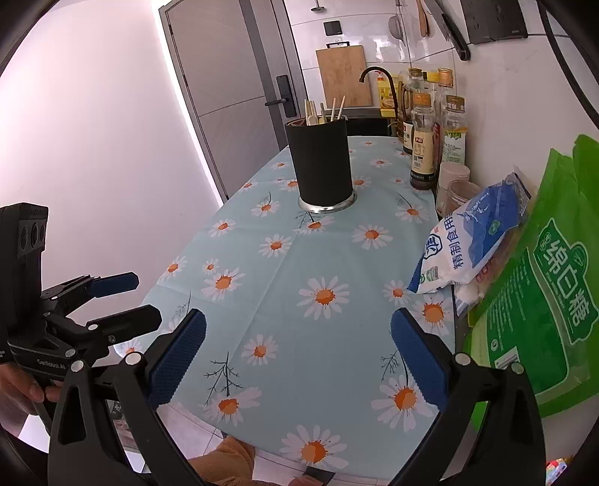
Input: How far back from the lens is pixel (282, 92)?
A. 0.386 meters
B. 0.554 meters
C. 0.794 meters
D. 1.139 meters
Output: D.
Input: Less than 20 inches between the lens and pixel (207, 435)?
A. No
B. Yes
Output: A.
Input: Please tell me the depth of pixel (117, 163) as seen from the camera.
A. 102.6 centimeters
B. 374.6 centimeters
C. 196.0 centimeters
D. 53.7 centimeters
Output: A.
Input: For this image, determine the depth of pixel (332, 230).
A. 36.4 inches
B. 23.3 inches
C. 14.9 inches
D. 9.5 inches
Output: C.
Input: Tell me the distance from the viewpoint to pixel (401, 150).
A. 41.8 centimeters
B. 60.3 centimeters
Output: B.
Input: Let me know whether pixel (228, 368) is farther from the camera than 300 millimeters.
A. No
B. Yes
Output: A.
